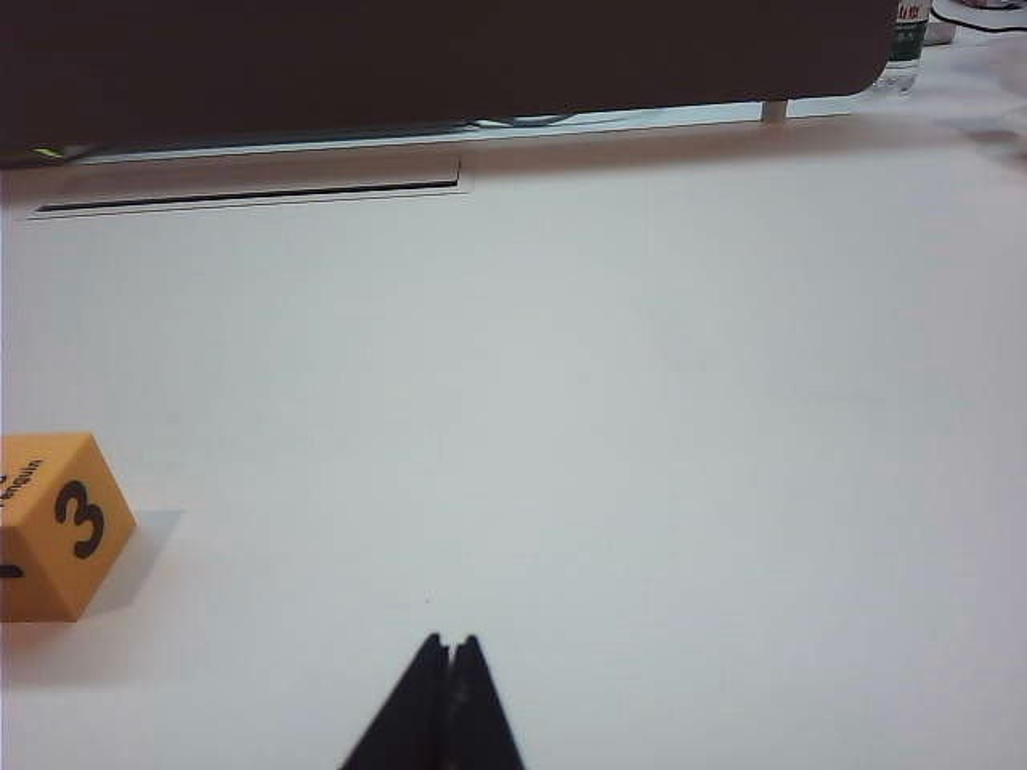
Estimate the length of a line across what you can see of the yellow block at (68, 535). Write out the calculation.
True size ≈ 6.8 cm
Edge pixels: (68, 433), (68, 621)
Size in the image = 621 - 433 = 188 px
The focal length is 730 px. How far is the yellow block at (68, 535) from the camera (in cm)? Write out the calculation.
Depth = focal length · true size / size in the image = 730 · 6.8 / 188 = 26.4 cm
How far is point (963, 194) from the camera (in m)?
0.542
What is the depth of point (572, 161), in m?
0.665
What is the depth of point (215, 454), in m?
0.344
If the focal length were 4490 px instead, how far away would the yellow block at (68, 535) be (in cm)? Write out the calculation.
Depth = focal length · true size / size in the image = 4490 · 6.8 / 188 = 162.4 cm
